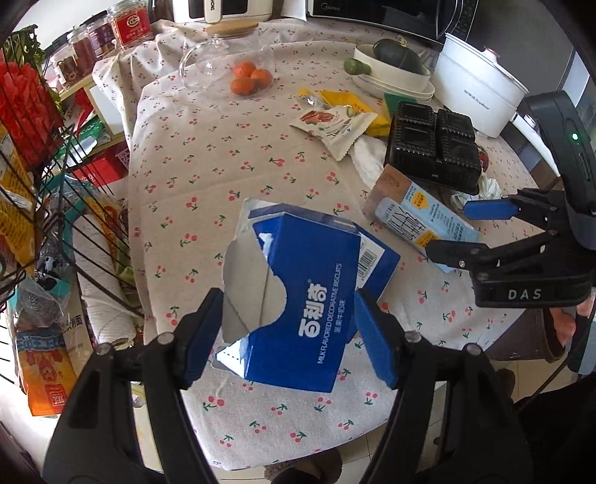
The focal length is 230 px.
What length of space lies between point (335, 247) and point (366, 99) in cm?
34.3

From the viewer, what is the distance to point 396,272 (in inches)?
7.83

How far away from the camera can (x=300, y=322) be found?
4.17 inches

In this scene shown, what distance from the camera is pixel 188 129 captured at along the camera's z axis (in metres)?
0.28

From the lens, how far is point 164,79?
336mm

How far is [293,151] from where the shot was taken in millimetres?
263

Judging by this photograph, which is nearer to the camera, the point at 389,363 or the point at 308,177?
the point at 389,363

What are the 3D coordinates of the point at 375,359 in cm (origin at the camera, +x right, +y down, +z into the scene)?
(3.5, 5.0, 7.8)

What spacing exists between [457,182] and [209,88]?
0.41 meters

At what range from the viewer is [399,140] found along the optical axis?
0.20m

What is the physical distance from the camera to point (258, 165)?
250 millimetres

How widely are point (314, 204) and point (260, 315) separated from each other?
148 millimetres

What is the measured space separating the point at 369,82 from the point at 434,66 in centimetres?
38.4

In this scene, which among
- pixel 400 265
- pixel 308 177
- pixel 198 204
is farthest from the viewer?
pixel 308 177

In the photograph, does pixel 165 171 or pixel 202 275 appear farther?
pixel 165 171

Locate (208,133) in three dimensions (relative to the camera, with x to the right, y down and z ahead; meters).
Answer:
(-0.108, -0.137, 0.275)

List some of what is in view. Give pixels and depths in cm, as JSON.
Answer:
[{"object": "opened blue biscuit box", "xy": [298, 290], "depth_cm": 11.0}]

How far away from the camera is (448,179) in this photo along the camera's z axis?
18.8 cm
